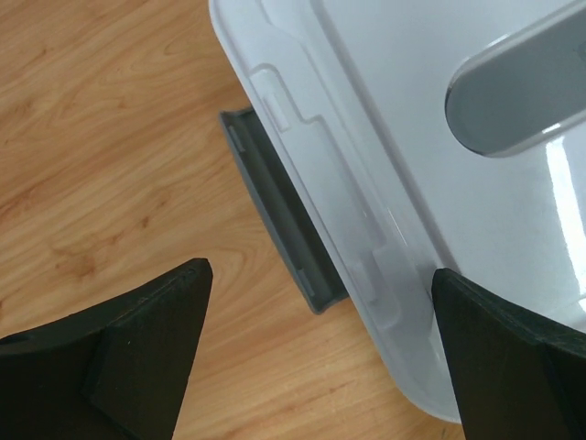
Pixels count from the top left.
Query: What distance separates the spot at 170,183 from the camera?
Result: 0.332 m
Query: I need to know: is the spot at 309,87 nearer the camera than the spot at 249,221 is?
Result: Yes
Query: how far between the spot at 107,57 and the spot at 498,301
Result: 0.355 m
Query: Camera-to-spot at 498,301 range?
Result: 0.103 m
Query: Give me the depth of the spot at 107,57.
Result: 0.342 m
